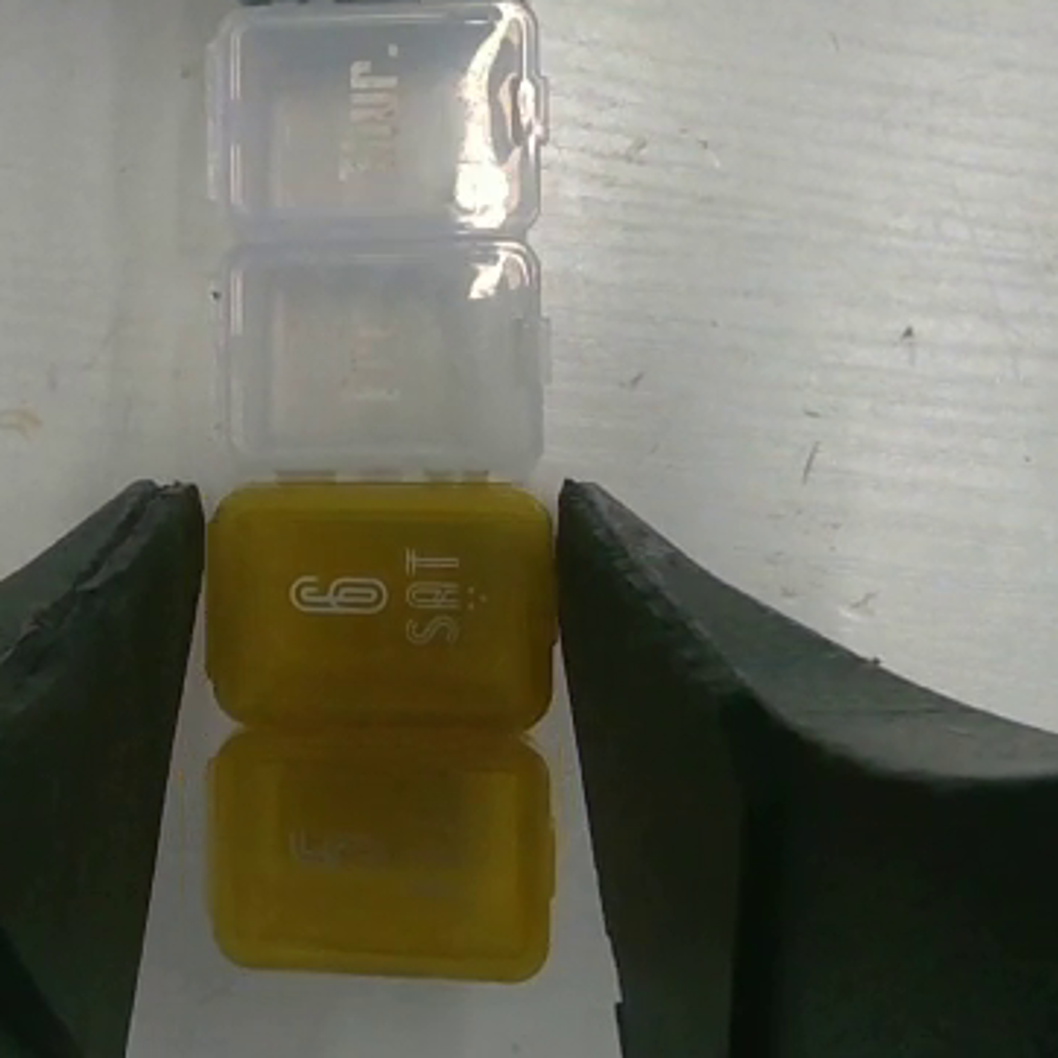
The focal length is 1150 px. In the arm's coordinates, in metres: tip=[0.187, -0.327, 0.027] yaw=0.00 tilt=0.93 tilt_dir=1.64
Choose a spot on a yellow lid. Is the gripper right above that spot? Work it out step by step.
Yellow lid: at (378, 851)
Going straight down, the gripper lands at: (373, 509)
Gap right in the image ≈ 0.003 m
Gap up in the image ≈ -0.039 m
Image right, in the arm's axes = (cos(yaw), sin(yaw)) = (cos(0.00), sin(0.00)) = (1.000, 0.000)
Image up, in the arm's axes = (-sin(yaw), cos(yaw)) = (0.000, 1.000)
Move = gap right * image right + gap up * image up = 0.003 * (1.000, 0.000) + (-0.039) * (0.000, 1.000) = (0.003, -0.039) m
Target = tip + move = (0.187, -0.327) + (0.003, -0.039) = (0.190, -0.366) m
Length of the move = sqrt(0.003^2 + (-0.039)^2) = 0.039 m
Lined up (within 0.02 m)? 0.039 >= 0.02, so no
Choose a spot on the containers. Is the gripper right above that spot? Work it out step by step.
Containers: at (372, 115)
Going straight down, the gripper lands at: (373, 509)
Gap right in the image ≈ 0.002 m
Gap up in the image ≈ 0.048 m
Image right, in the arm's axes = (cos(yaw), sin(yaw)) = (cos(0.00), sin(0.00)) = (1.000, 0.000)
Image up, in the arm's axes = (-sin(yaw), cos(yaw)) = (0.000, 1.000)
Move = gap right * image right + gap up * image up = 0.002 * (1.000, 0.000) + 0.048 * (0.000, 1.000) = (0.002, 0.048) m
Target = tip + move = (0.187, -0.327) + (0.002, 0.048) = (0.189, -0.279) m
Length of the move = sqrt(0.002^2 + 0.048^2) = 0.048 m
Lined up (within 0.02 m)? 0.048 >= 0.02, so no
